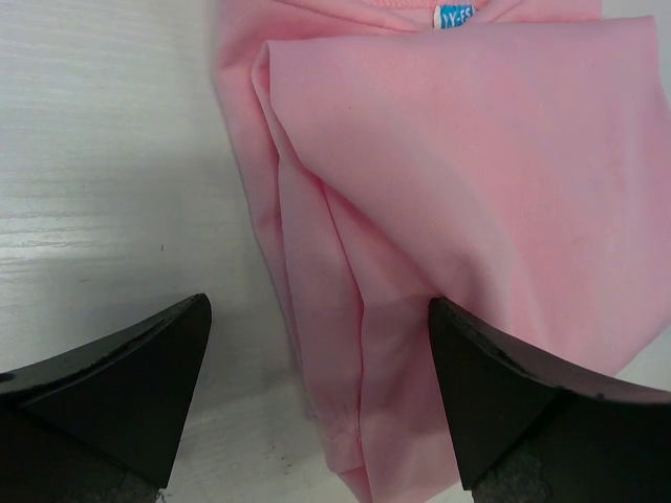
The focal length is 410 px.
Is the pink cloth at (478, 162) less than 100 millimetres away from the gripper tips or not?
Yes

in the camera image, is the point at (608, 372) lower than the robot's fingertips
Yes

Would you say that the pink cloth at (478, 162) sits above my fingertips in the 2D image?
Yes

